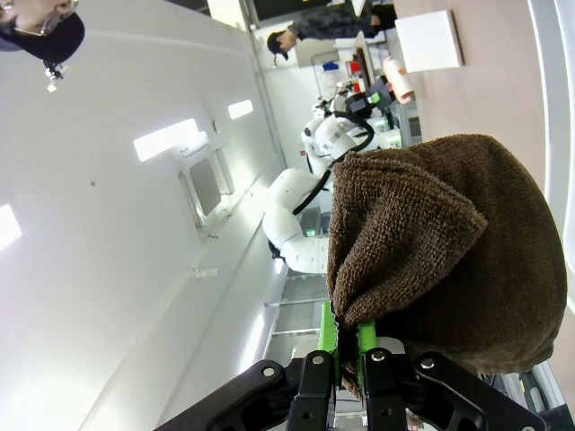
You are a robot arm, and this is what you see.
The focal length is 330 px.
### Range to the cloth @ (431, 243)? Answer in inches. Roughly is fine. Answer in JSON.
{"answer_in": 4}

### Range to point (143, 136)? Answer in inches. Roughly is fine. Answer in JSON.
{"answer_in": 95}

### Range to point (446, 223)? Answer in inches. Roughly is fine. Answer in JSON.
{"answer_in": 4}

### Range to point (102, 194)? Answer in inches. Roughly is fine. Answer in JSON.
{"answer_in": 76}

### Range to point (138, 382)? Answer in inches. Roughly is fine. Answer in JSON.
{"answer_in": 74}

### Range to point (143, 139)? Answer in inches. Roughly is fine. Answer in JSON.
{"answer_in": 95}

